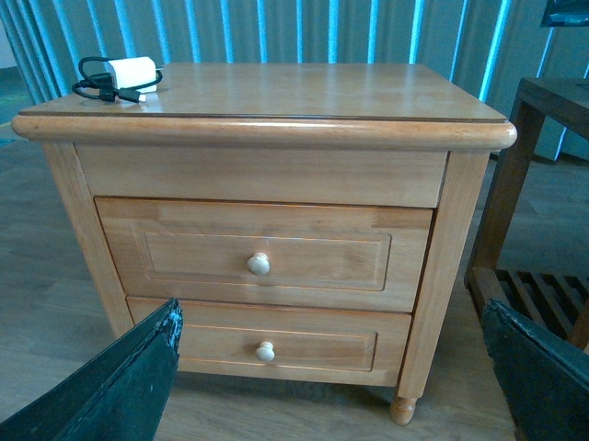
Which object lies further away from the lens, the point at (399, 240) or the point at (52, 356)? The point at (52, 356).
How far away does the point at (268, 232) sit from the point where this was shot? 40.5 centimetres.
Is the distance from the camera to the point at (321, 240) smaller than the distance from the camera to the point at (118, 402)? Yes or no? No.
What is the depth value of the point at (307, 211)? 38.7 centimetres.
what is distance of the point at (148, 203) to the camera 40.2 centimetres.
